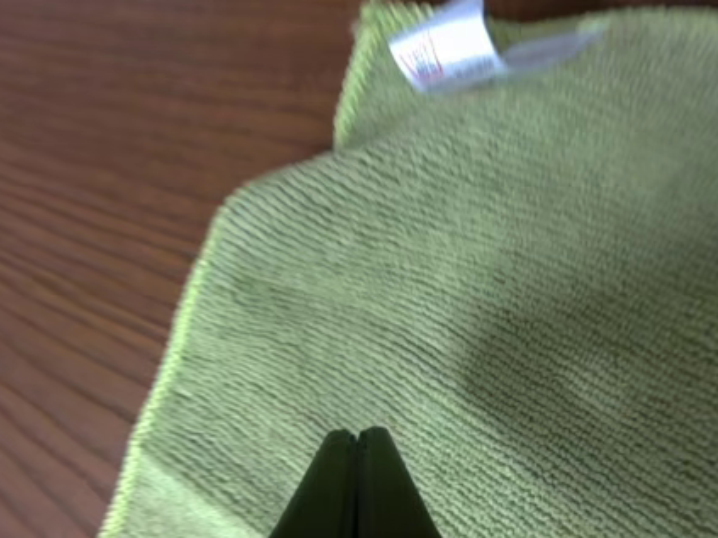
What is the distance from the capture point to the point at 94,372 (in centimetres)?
17.0

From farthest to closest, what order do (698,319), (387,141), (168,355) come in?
1. (168,355)
2. (387,141)
3. (698,319)

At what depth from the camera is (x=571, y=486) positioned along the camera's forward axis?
0.372 ft

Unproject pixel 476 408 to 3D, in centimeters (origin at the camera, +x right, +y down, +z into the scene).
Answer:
(2.6, 3.1, 12.2)

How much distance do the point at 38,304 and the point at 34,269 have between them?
1.2 centimetres

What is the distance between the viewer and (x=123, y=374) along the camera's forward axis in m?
0.17

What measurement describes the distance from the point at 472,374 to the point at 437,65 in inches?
2.74

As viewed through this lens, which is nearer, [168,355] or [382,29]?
[382,29]

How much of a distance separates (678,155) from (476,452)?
74 mm

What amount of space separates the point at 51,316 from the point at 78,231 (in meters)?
0.03

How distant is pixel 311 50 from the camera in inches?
5.66

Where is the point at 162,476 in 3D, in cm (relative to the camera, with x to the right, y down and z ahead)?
(-5.6, 5.9, 15.6)

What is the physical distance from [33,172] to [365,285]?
0.13 meters

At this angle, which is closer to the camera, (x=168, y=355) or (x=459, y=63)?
(x=459, y=63)

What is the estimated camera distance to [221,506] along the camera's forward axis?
0.15m

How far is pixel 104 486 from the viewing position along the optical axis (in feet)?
0.55

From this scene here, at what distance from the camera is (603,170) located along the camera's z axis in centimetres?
11.4

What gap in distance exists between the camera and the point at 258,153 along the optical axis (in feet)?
0.49

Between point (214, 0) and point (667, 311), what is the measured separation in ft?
0.47

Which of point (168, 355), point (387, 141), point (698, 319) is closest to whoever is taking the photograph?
point (698, 319)

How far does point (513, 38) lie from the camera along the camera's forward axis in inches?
4.81

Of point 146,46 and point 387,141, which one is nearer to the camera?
point 387,141

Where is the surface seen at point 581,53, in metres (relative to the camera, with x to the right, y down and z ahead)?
(0.047, -0.046, 0.117)
